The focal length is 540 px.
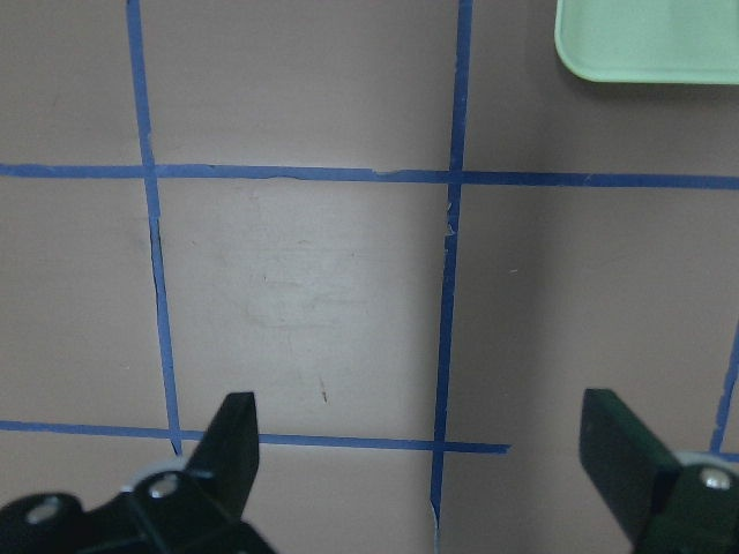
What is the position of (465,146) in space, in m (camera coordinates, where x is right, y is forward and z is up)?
(0.066, 0.408, 0.098)

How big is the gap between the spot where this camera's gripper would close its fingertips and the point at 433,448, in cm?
34.3

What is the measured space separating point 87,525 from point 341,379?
1.222 ft

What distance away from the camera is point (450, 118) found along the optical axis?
403 millimetres

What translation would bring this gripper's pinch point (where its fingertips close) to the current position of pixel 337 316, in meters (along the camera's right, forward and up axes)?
(-0.046, 0.290, 0.004)

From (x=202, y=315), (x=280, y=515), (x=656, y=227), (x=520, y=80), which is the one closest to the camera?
(x=520, y=80)

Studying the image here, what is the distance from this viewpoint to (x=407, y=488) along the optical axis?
19.42 inches

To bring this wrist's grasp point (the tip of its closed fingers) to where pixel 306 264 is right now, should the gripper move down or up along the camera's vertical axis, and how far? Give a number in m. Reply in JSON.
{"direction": "up", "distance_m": 0.047}

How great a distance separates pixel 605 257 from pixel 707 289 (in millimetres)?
87

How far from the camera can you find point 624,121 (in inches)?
15.70

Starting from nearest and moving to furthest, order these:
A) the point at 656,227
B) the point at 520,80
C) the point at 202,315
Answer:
the point at 520,80, the point at 656,227, the point at 202,315

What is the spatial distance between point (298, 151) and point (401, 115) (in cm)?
8.3

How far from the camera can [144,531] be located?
0.087m

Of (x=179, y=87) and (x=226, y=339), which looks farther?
(x=226, y=339)

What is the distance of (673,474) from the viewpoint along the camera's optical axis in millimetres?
106

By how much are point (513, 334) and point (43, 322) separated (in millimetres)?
401

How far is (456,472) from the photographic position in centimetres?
48.6

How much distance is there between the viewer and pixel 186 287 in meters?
0.449

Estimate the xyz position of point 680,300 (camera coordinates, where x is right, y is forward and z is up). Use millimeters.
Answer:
(243, 434, -21)

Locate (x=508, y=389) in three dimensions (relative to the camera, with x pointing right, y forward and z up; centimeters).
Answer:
(11.1, 46.2, -9.8)

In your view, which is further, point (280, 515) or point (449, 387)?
point (280, 515)

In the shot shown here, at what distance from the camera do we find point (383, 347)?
0.455m

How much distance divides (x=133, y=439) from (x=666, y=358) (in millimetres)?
472

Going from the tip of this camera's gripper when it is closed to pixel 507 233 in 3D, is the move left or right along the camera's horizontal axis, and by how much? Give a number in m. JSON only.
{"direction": "right", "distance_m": 0.090}

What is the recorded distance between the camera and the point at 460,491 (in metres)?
0.492

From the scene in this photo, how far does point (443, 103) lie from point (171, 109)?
0.206m

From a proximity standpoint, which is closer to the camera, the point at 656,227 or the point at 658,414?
the point at 656,227
